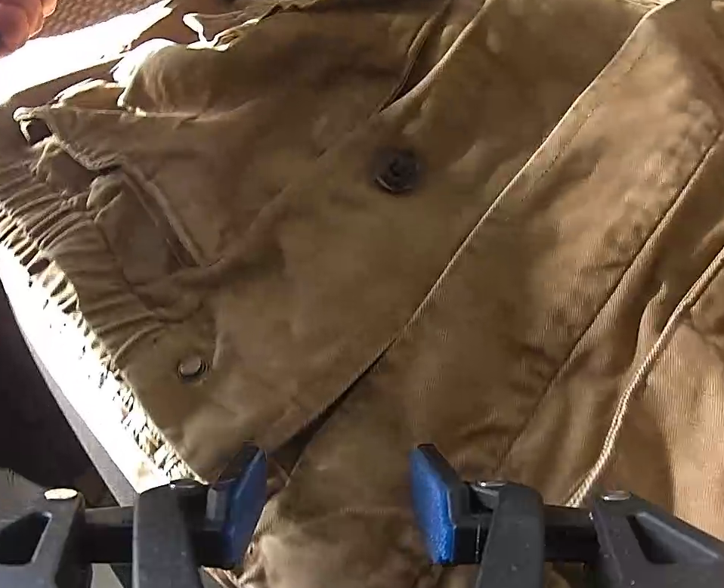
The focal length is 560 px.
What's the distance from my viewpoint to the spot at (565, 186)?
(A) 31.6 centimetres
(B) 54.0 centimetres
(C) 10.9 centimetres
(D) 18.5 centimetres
D

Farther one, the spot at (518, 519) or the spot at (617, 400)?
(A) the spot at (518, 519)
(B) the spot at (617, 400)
B

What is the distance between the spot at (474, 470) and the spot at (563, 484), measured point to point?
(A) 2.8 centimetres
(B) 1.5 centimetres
A

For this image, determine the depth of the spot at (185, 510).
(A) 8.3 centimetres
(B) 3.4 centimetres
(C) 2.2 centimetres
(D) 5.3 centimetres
A

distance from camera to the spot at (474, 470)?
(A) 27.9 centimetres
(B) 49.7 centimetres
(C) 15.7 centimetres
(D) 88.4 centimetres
C

